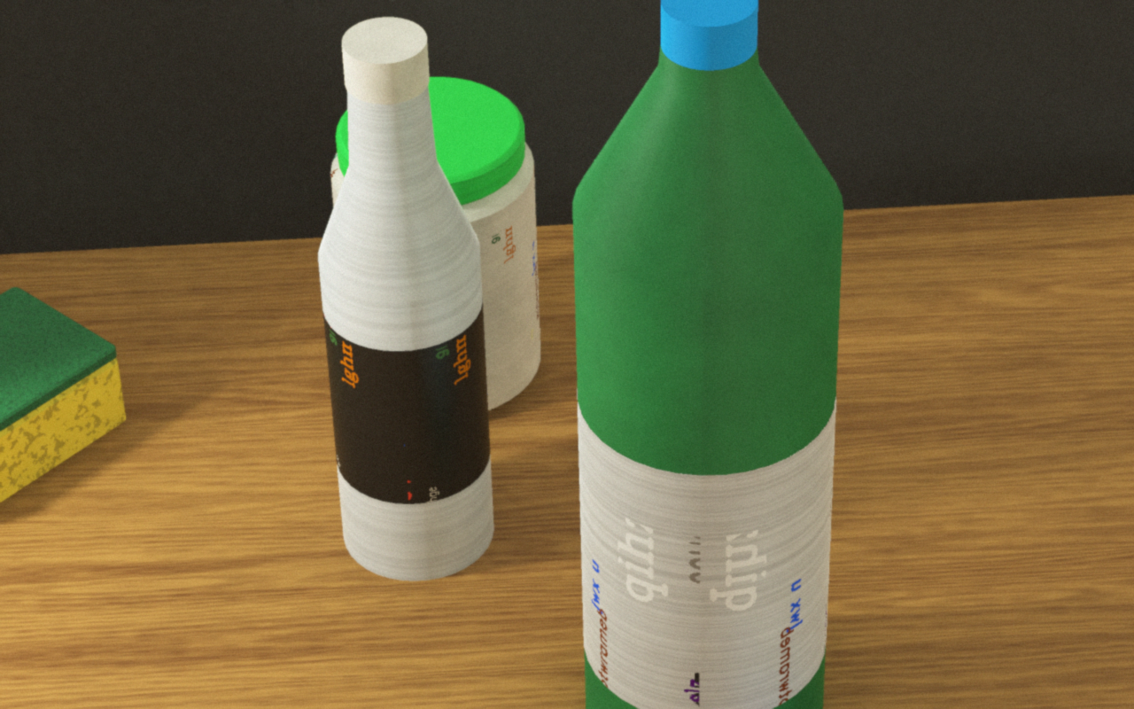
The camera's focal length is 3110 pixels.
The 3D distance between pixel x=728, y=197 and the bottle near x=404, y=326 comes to 0.202 metres.
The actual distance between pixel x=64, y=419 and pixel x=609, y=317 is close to 0.342 metres.
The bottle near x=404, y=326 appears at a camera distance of 1.135 metres.
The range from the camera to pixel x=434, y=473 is 1.181 metres.
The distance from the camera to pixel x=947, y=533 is 1.229 metres.
